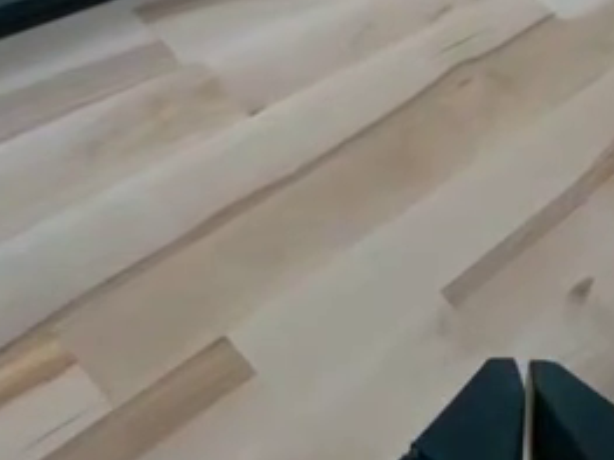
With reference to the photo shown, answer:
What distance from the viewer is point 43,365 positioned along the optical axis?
12.51 inches

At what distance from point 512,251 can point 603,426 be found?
12.45 inches

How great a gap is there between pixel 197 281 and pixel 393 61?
178 millimetres

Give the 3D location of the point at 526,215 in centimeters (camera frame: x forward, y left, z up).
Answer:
(39.6, -11.9, 0.8)

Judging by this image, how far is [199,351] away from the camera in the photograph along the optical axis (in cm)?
33.0

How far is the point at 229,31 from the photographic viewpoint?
425 millimetres

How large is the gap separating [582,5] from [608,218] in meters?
0.176

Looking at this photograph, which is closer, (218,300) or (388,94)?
(218,300)

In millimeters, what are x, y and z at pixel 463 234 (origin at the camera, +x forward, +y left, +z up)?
(383, -81, -2)

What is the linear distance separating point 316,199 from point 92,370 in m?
0.128

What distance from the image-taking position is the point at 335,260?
1.190 feet

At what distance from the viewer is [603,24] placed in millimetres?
492

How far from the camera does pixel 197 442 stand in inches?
12.23

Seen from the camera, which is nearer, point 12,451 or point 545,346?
point 12,451

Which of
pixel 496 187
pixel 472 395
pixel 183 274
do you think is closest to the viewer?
pixel 472 395

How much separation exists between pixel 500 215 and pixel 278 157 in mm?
119

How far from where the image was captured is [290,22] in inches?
17.20

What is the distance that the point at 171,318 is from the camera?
335 mm

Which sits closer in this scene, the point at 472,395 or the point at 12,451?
the point at 472,395

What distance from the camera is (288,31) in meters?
0.432

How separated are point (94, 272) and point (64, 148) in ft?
0.213

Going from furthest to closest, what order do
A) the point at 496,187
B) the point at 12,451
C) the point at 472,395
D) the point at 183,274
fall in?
the point at 496,187 > the point at 183,274 > the point at 12,451 > the point at 472,395

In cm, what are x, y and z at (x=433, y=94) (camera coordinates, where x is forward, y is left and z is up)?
(42.9, -7.3, 7.7)
